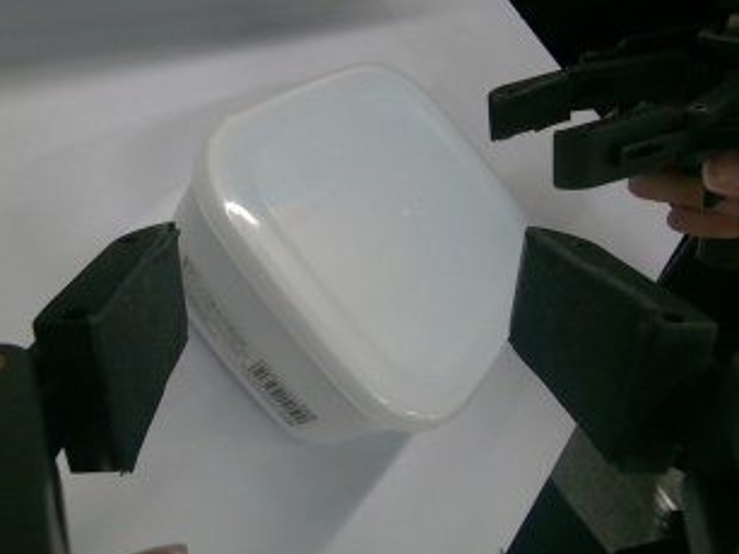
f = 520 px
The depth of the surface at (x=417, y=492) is 21.5 cm.
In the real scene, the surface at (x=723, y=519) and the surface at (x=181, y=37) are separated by 26.4 cm, point to point.
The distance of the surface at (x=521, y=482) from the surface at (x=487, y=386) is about 4.6 cm.
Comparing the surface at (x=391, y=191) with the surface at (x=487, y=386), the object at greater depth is the surface at (x=487, y=386).
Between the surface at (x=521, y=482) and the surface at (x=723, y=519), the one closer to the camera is the surface at (x=723, y=519).
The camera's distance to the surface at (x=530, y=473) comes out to 26.1 cm.
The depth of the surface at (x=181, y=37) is 24.4 cm.
